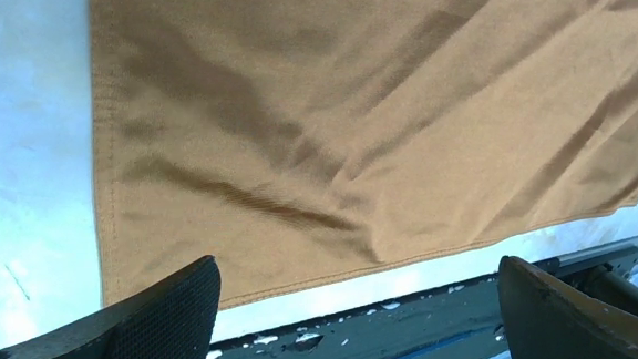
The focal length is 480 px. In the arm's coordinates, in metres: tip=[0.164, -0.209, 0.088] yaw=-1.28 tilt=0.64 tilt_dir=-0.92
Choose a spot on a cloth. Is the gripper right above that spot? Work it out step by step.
Cloth: pixel (379, 103)
Going straight down, the gripper lands at: (256, 161)
Offset right in the image ≈ 0.060 m
Offset up in the image ≈ 0.010 m
Image right, in the arm's axes = (cos(yaw), sin(yaw)) = (cos(-1.28), sin(-1.28)) = (0.287, -0.958)
Image up, in the arm's axes = (-sin(yaw), cos(yaw)) = (0.958, 0.287)
Move = offset right * image right + offset up * image up = 0.060 * (0.287, -0.958) + 0.010 * (0.958, 0.287) = (0.027, -0.055) m
New position = tip + move = (0.164, -0.209) + (0.027, -0.055) = (0.191, -0.264) m
Length of the move = sqrt(0.027^2 + (-0.055)^2) = 0.061 m
Lined up (within 0.02 m)? 0.061 >= 0.02, so no
